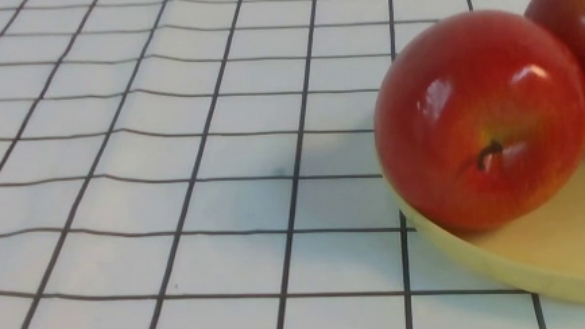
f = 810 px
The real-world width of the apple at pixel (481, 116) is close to 0.078 metres.
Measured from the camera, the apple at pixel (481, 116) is 0.289 metres away.
